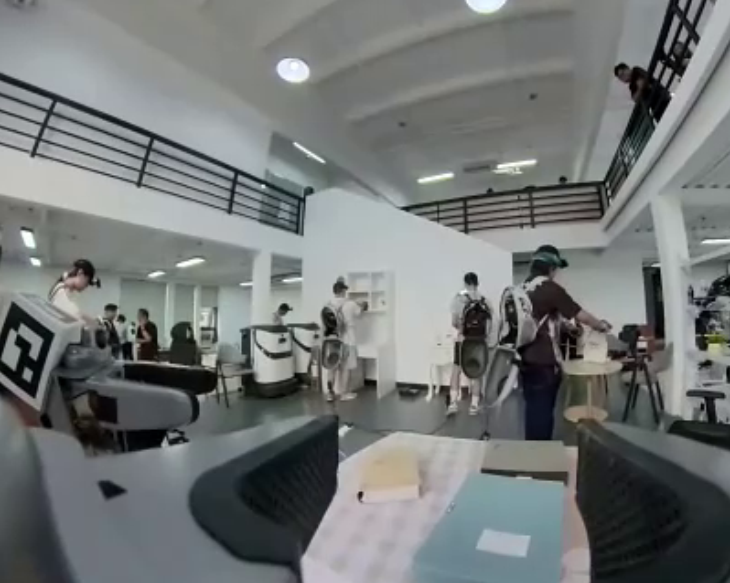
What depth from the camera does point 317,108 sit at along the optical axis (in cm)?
590.9

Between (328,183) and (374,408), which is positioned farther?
(328,183)

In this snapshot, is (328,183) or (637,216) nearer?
(637,216)

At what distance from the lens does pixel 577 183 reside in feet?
13.257

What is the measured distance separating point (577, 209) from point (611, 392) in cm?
352.3

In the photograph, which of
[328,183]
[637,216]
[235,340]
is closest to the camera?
[637,216]

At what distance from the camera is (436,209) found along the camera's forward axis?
19.286 feet

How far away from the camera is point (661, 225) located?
1664 millimetres

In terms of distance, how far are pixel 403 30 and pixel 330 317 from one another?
5.158 m

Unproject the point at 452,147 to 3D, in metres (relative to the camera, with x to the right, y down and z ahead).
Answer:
(2.275, -4.115, 6.954)

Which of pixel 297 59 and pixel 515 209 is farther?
pixel 515 209

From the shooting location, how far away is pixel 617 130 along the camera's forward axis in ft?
12.414

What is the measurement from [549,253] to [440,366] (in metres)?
2.482

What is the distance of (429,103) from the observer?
5.579 metres

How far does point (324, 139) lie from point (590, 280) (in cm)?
679.7

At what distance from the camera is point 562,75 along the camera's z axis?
385.3 cm

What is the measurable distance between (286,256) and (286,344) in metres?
1.788

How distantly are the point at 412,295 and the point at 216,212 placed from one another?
3365mm

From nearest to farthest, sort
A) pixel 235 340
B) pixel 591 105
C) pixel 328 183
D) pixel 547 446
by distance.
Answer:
pixel 547 446 → pixel 591 105 → pixel 328 183 → pixel 235 340

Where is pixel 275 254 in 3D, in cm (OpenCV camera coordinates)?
(-166.4, -65.9, 524.8)

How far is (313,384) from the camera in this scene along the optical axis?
459.2 centimetres

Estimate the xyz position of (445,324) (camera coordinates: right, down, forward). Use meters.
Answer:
(1.142, 0.487, 3.865)

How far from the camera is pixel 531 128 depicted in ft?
18.251
